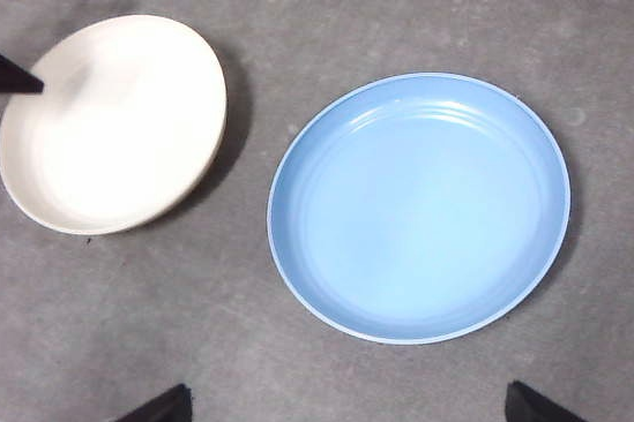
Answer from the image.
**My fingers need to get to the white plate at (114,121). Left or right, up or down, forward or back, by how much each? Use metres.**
left: 0.201 / up: 0.033 / forward: 0.363

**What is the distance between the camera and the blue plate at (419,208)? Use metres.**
0.370

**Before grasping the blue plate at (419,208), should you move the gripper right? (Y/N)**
Y

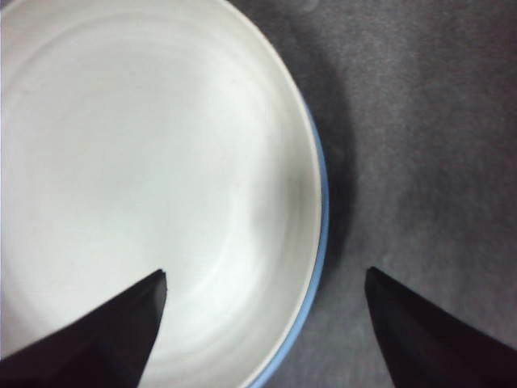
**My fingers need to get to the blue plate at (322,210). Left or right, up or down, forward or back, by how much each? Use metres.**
right: 0.023 / up: 0.011 / forward: 0.034

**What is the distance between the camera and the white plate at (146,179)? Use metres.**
0.195

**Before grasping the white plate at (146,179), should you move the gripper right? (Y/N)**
N

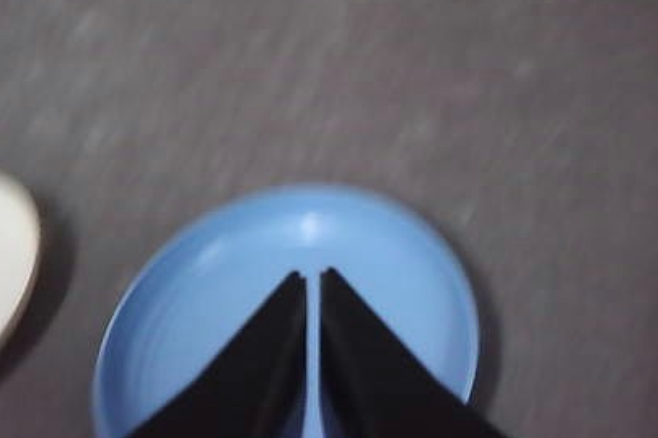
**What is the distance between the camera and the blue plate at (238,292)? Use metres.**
0.431

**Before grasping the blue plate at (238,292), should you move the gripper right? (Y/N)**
N

